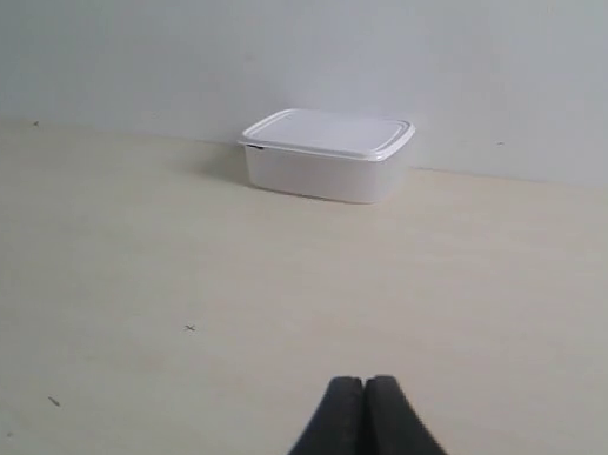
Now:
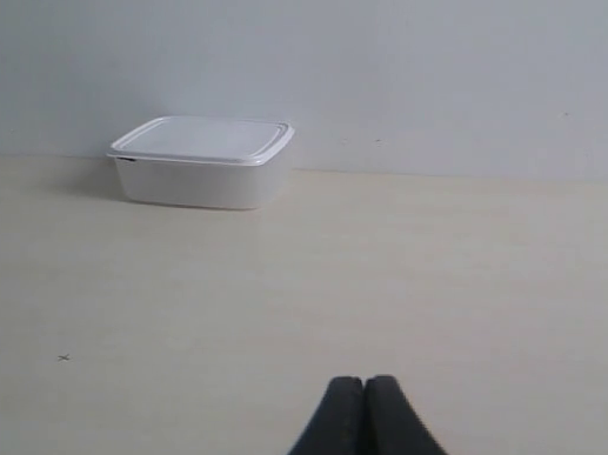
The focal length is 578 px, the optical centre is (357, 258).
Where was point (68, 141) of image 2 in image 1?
[203, 127]
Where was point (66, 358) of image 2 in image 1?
[192, 328]
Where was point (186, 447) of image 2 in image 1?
[295, 427]
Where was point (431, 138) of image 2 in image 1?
[558, 144]
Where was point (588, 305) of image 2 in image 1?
out of view
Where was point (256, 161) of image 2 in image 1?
[377, 157]
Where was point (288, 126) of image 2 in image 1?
[410, 124]
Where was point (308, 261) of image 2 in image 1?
[421, 260]
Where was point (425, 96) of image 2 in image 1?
[556, 101]
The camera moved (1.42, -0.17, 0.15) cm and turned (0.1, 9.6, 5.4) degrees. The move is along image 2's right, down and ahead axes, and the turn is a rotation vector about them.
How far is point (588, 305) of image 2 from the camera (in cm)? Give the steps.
Match in image 1: out of view, so can't triangulate
Depth by eye ≈ 46.9 cm
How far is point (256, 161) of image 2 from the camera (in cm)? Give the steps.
Match in image 1: (377, 157)
Lens distortion: small
With the camera's turn undone = (377, 157) rotated by (-0.1, -9.6, -5.4) degrees = (270, 160)
Shift in x = 270 − 256 = 14 px
Pixels from centre = 270 − 357 = -87 px
Depth = (focal length × move right − pixels from centre × move ahead) / shift = (578 × 1.42 − (-87) × 0.15) / 14 = (820.76 − (-13.05)) / 14 = 833.81 / 14 = 59.6 cm
